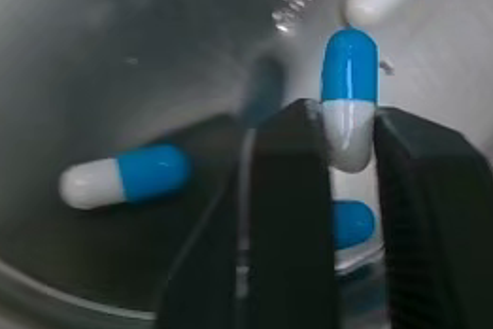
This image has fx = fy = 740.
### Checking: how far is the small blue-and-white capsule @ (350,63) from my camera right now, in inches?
I'd estimate 4.3 in.

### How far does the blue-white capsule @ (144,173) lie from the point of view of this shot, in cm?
That's 11.5 cm.

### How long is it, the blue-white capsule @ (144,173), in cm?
It measures roughly 2.0 cm.

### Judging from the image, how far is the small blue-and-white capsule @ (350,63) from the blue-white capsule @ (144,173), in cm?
Around 3.6 cm.

